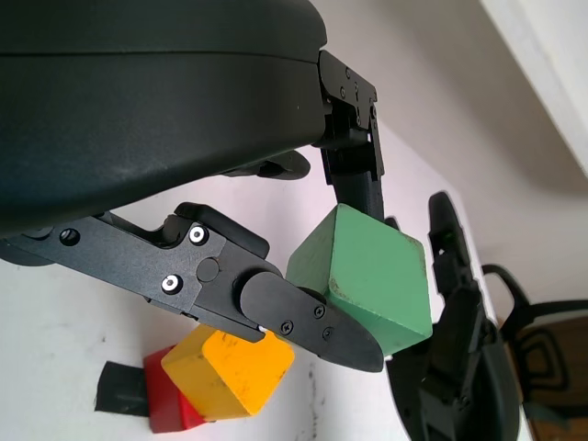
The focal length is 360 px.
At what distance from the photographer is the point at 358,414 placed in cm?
36.5

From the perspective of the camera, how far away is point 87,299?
233mm

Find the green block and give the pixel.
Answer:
(363, 277)

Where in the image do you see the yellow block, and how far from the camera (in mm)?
(230,372), 178 mm

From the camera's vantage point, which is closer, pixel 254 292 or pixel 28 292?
pixel 254 292

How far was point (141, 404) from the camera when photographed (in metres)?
0.230

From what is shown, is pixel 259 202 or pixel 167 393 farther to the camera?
pixel 259 202

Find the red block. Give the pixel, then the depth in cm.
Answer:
(165, 404), 21.4 cm

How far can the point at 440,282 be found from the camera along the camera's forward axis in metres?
0.215

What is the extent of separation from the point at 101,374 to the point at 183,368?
0.236 ft

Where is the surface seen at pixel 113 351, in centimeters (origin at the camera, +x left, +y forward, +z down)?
(11.6, 23.2, 8.6)

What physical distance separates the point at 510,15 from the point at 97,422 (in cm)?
51.8

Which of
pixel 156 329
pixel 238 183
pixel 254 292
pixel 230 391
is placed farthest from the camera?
pixel 238 183

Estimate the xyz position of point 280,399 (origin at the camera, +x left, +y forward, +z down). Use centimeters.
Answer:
(1.0, 30.6, 15.5)

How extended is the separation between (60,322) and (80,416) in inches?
2.18

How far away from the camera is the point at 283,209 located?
1.345 ft

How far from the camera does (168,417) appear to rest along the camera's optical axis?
21.1cm

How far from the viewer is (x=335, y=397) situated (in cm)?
35.2

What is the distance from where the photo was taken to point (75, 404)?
0.677ft
